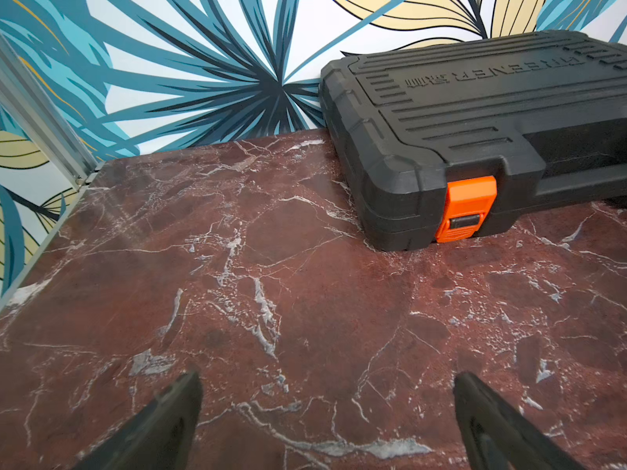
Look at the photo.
Which one is closer to the lens, point <258, 76> or point <287, 192>, in this image? Return JSON. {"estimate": "point <287, 192>"}
Which lies at the greater depth: point <154, 349> or point <346, 188>? Return JSON. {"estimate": "point <346, 188>"}
Point <481, 124> or point <288, 215>, which one's closer? Return JSON. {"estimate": "point <481, 124>"}
